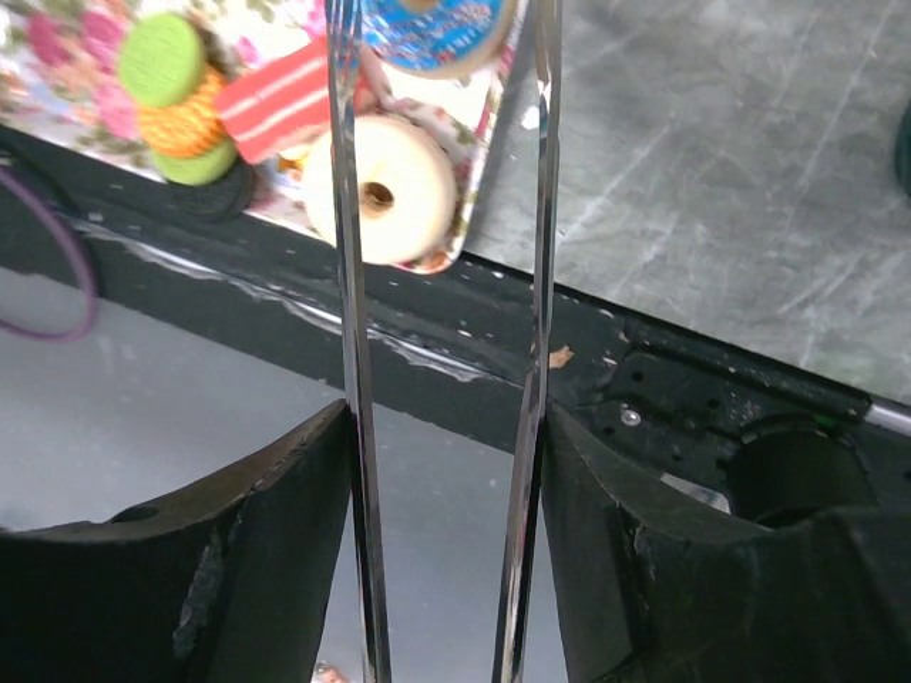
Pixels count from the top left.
(1) How far do I shift left or right to line up with the red-and-white cake slice? Tell me briefly.
Solution: Estimate: 8.2 cm to the left.
(2) Estimate depth: the white doughnut. Answer in a sentence.
Solution: The white doughnut sits about 24.4 cm away.
(3) What side-to-side motion aligns the claw with the white doughnut? Tell me briefly.
Solution: Around 2.2 cm to the left.
